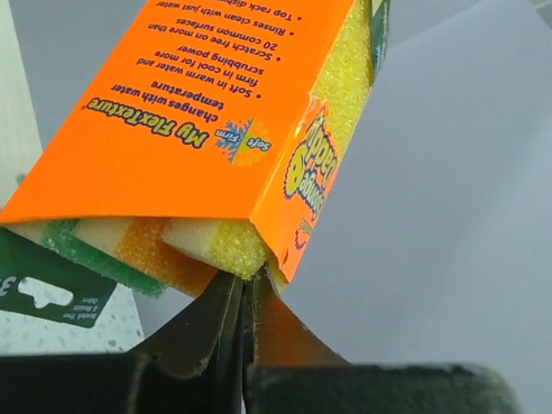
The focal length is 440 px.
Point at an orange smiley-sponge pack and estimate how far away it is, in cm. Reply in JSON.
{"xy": [190, 167], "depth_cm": 11.4}
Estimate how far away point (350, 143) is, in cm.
82.4
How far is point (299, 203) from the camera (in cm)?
13.5
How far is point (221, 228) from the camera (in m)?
0.114
